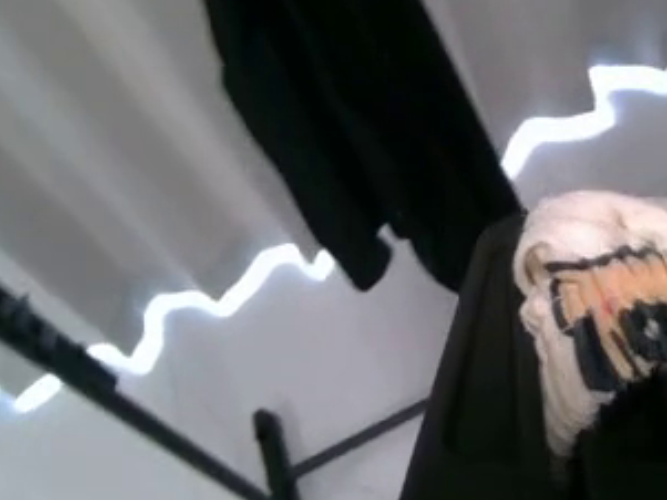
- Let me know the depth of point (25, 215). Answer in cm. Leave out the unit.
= 127.9
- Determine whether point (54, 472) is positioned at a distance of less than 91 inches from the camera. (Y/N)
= Y
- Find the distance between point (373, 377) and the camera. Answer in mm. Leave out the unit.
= 1225
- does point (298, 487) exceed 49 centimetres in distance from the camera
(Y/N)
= Y
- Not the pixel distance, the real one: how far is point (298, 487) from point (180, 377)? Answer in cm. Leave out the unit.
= 34.4
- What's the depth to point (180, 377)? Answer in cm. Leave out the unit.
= 138.1
